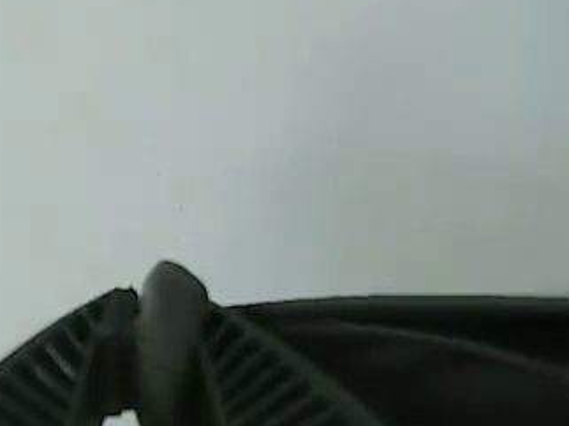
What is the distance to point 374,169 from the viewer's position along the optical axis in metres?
0.407

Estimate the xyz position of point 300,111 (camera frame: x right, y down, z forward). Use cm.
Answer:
(0.8, -4.8, 37.8)

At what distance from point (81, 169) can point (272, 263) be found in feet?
0.371

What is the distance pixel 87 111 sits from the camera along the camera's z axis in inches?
13.68

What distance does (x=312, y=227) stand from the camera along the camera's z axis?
0.412 meters

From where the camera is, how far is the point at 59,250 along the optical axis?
1.237 feet

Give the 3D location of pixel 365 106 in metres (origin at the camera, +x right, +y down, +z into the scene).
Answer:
(0.039, -0.051, 0.386)

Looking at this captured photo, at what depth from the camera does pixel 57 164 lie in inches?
14.00

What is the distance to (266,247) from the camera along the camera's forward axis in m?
0.410

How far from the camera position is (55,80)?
0.338 metres

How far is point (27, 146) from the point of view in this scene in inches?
13.73

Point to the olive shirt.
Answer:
(481, 405)

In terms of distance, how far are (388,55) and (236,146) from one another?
8.2cm
